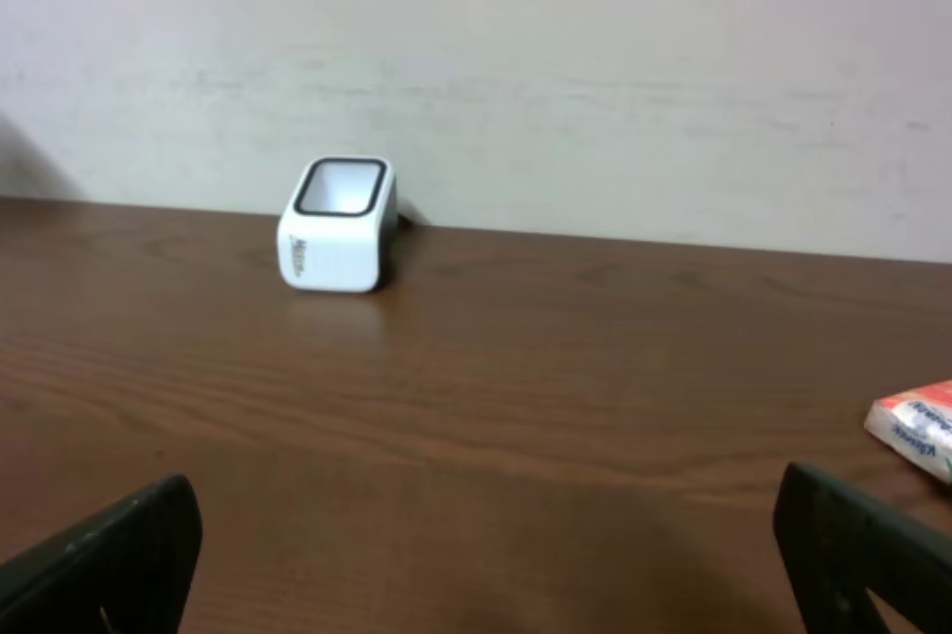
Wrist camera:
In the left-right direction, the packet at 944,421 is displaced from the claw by eleven inches to the right.
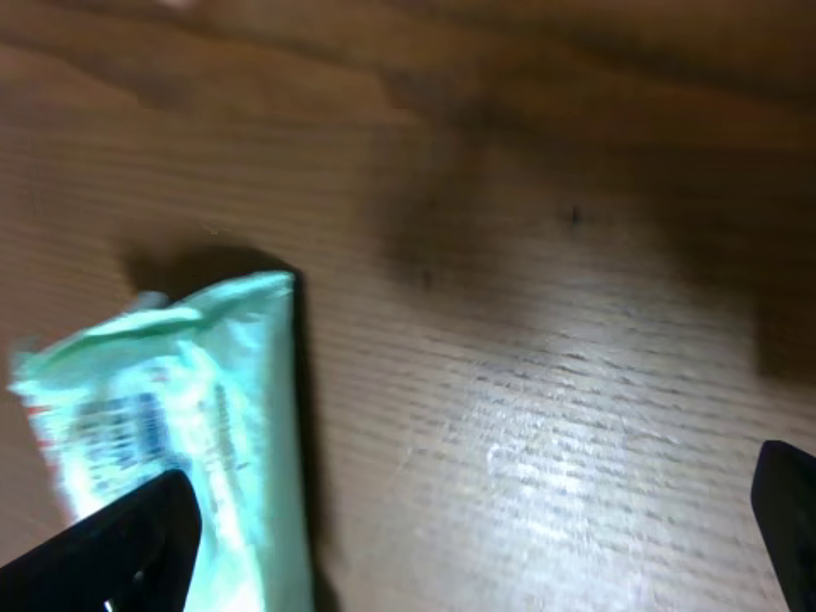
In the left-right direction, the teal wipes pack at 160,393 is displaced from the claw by three inches to the left.
